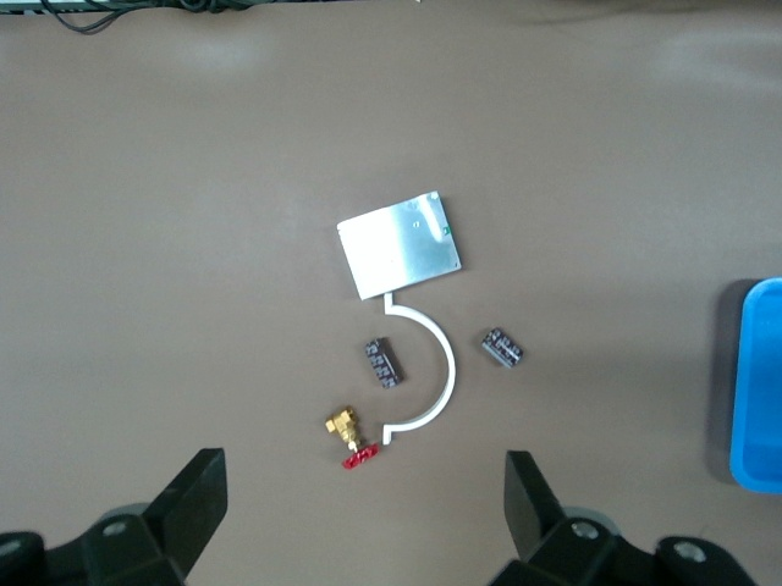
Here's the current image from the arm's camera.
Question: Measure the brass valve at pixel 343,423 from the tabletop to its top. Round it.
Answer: 3 cm

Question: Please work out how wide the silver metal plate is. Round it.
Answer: 13 cm

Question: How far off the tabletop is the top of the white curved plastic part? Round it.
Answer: 2 cm

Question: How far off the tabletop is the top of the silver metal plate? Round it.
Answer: 4 cm

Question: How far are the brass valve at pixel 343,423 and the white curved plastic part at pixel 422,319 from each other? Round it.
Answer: 17 cm

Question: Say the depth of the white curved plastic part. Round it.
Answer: 61 cm

